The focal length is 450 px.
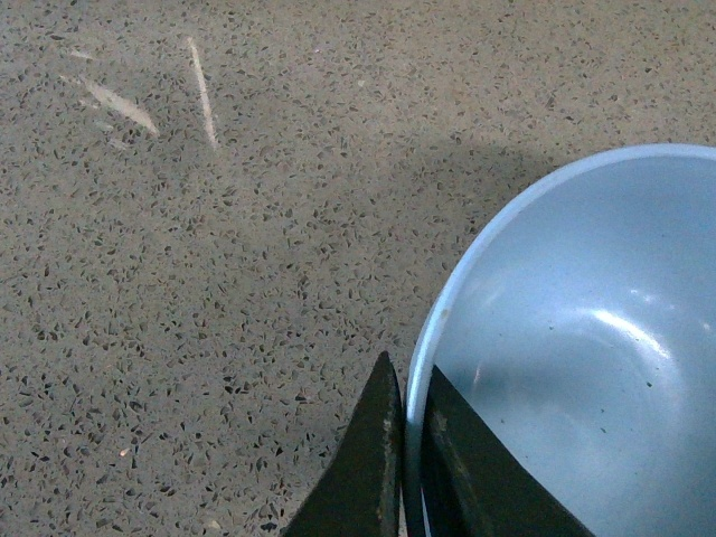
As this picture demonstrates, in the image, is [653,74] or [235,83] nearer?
[235,83]

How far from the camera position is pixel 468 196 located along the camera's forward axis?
0.558 ft

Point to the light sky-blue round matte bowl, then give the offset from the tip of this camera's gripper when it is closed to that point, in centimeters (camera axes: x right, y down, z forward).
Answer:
[582, 337], offset (5.7, -0.3, 2.8)

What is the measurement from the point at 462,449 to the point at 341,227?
0.104 meters

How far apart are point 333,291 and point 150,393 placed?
6.6cm

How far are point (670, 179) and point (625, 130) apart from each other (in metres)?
0.104

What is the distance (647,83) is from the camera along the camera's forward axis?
0.655 feet

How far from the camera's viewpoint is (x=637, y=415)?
0.129m

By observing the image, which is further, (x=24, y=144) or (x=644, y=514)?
(x=24, y=144)

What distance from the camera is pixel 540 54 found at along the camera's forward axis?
200 millimetres

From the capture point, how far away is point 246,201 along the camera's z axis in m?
0.162

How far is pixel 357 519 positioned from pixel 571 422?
9.3 cm

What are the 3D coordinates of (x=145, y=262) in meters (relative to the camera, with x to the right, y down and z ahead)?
(-0.072, -0.004, 0.151)

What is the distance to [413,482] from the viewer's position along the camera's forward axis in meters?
0.079

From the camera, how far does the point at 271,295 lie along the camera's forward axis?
0.150 m

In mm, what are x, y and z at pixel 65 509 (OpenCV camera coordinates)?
(-82, 66, 124)

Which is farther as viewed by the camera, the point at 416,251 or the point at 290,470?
the point at 416,251

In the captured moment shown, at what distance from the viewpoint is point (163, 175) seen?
163mm
